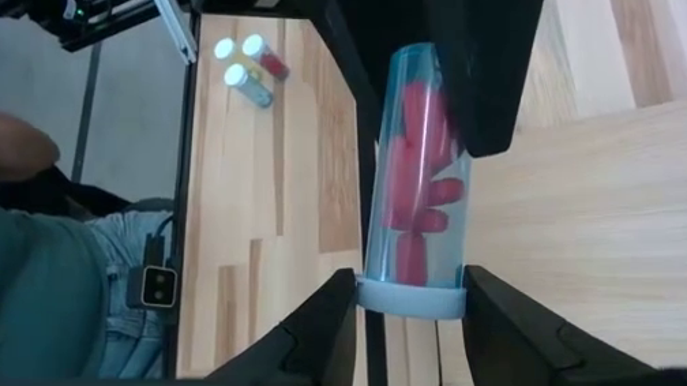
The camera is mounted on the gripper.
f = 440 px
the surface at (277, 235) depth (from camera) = 48.8 cm.
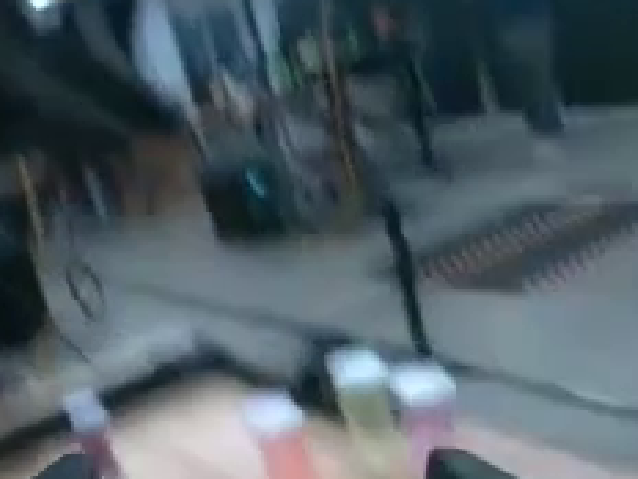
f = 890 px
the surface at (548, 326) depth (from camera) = 311.6 cm.
